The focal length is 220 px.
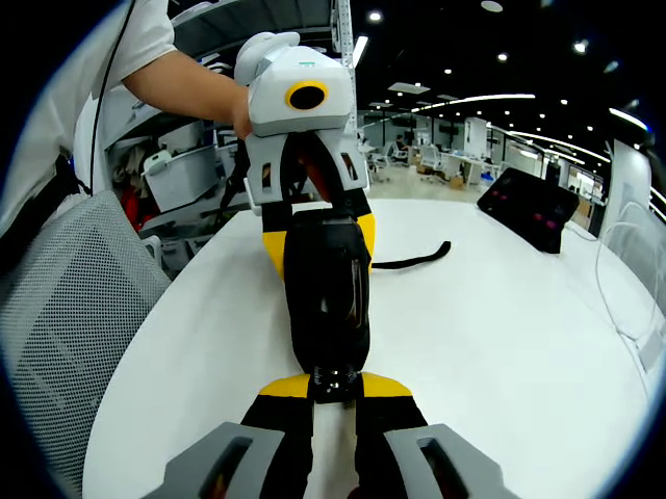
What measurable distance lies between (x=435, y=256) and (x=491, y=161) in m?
5.473

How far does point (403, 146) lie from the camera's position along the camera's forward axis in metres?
4.694

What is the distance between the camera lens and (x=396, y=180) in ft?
11.951

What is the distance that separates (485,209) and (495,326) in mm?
355

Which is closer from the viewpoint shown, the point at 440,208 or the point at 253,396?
the point at 253,396

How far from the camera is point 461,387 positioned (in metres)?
0.111

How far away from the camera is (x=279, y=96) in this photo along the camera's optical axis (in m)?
0.103

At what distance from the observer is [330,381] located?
0.110 m

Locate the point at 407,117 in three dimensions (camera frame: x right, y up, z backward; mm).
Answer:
(1835, 3790, -4561)

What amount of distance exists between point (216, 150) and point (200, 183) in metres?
0.228

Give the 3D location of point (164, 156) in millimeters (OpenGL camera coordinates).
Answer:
(-811, 512, -710)

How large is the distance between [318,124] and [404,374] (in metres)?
0.186

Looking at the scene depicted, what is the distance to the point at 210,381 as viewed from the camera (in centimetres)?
12.0

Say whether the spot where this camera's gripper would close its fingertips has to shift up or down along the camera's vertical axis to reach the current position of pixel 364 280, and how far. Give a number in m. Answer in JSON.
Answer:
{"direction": "up", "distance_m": 0.054}

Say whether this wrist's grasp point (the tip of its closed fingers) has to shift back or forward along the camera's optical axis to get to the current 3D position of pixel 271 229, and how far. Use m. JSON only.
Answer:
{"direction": "forward", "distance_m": 0.027}

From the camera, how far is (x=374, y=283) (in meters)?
0.212

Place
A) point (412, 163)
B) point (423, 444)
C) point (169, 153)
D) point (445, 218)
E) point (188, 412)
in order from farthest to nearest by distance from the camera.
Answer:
point (412, 163) > point (169, 153) > point (445, 218) > point (188, 412) > point (423, 444)

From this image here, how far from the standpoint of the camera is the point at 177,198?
2.821 feet

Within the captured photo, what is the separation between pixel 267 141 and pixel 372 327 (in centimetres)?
16.8

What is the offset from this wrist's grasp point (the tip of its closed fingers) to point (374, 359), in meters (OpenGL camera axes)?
(0.022, -0.003, -0.014)

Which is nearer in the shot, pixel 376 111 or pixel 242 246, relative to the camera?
pixel 242 246

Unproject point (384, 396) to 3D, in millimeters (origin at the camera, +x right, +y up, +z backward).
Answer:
(20, -55, -78)

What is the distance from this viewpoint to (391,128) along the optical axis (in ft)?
15.493

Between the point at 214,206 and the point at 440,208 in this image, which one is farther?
the point at 214,206

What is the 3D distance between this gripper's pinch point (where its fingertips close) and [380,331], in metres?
0.047

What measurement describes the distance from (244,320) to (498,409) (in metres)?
0.207

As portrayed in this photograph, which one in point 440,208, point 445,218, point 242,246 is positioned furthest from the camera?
point 440,208
